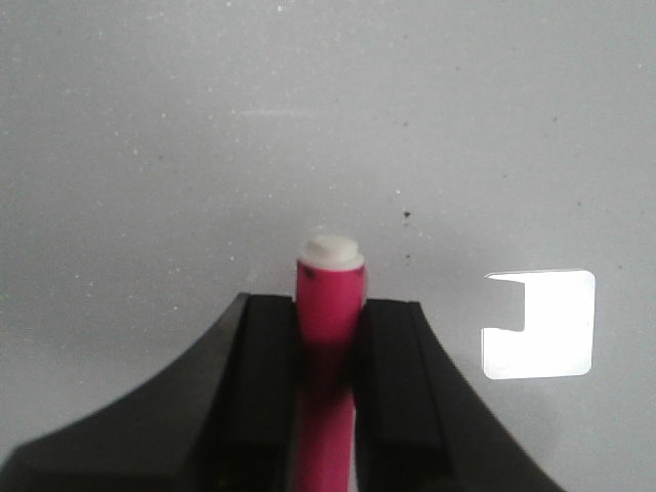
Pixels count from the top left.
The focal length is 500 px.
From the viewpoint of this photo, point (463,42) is 11.7 cm away.
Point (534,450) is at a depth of 13.2 cm.
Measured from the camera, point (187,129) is 11.9 cm away.
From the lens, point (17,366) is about 12.8 cm away.
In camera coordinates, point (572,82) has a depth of 11.8 cm.
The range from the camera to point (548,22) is 11.6 cm.
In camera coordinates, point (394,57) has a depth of 11.7 cm.
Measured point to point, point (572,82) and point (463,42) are 2.7 cm apart.
